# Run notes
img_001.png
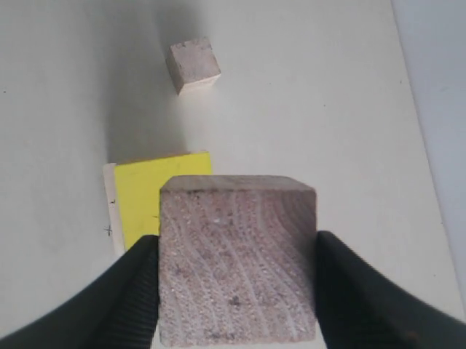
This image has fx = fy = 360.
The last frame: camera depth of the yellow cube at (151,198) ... 21.9 cm
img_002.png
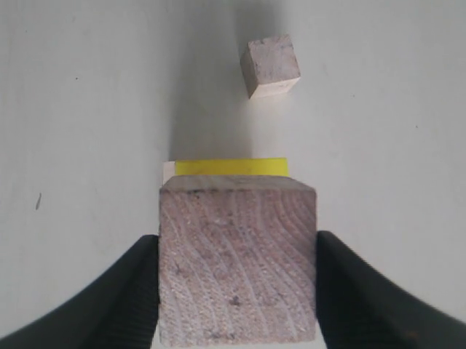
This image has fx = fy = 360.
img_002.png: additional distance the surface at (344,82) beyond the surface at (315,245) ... 25.2 cm
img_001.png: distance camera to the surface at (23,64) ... 33.9 cm
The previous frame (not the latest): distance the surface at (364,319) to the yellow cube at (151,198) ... 16.1 cm
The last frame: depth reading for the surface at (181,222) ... 10.2 cm
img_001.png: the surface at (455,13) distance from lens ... 38.6 cm
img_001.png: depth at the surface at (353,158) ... 42.4 cm
